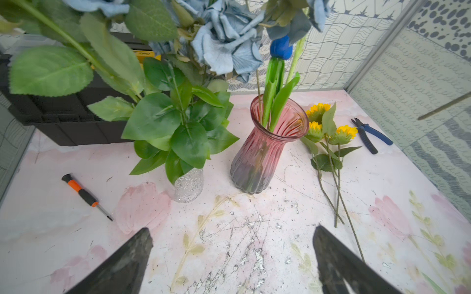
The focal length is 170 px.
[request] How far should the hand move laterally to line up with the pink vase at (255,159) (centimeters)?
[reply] right 4.6
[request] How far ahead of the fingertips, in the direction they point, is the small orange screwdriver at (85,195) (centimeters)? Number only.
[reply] 19.4
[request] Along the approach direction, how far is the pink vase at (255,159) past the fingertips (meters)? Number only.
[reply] 0.211
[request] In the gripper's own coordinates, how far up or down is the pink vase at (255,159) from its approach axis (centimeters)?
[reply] down 8.5
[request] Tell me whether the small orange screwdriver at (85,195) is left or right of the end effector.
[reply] left
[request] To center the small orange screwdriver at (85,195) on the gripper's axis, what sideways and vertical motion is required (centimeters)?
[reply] left 30.0, down 15.4
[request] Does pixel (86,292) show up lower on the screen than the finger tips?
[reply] yes
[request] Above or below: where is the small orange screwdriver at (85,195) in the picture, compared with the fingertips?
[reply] above
